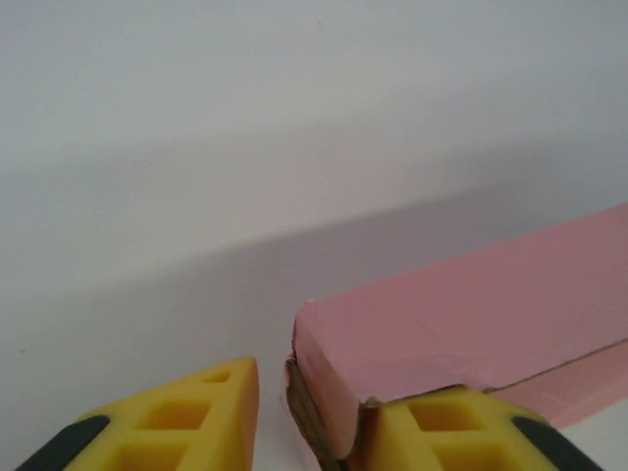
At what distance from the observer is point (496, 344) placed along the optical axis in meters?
0.087

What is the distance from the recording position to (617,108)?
0.955 feet

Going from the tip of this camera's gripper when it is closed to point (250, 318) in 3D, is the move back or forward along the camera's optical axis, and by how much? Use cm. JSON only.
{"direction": "forward", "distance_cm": 9.6}

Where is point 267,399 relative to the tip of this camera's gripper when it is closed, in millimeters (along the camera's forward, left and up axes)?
(80, 21, -40)

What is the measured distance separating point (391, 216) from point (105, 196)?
16.0 centimetres

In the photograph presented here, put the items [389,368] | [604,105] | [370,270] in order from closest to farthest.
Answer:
[389,368] → [370,270] → [604,105]

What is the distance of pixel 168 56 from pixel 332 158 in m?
0.135

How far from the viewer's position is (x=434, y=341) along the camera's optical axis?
0.284ft

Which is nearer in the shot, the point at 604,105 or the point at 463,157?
the point at 463,157

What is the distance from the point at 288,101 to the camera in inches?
10.06

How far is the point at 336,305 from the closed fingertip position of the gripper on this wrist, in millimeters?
18

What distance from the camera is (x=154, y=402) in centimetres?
7.0

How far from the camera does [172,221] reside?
20.8 centimetres

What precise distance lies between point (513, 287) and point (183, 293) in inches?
5.85

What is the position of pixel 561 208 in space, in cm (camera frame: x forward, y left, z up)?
(24.2, -16.0, 1.7)

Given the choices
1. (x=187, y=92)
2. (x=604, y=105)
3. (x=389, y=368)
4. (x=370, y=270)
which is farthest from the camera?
(x=604, y=105)

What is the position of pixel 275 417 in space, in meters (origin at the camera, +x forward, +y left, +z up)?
(0.170, 0.016, -0.081)

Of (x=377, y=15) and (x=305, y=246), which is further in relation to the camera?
(x=377, y=15)

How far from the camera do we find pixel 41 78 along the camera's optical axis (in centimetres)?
24.0

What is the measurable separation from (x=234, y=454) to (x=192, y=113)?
0.217 metres

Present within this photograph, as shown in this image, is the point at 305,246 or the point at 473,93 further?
the point at 473,93

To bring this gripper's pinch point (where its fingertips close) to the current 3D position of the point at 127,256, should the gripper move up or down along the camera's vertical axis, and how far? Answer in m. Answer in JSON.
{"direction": "up", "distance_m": 0.024}

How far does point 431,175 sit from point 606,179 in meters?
0.126

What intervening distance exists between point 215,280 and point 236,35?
18.6cm

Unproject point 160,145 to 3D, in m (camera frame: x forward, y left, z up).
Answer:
(0.228, 0.089, 0.053)

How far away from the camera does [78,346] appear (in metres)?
0.175

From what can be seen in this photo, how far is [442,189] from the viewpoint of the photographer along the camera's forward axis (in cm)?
23.8
